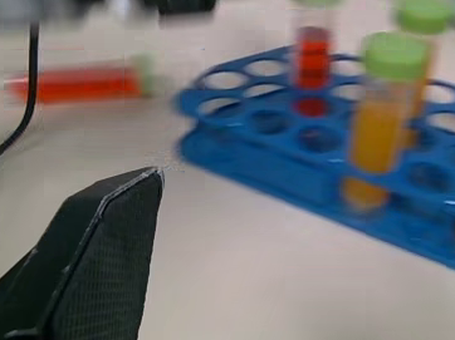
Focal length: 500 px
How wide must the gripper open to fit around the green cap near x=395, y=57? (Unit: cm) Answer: 3.0 centimetres
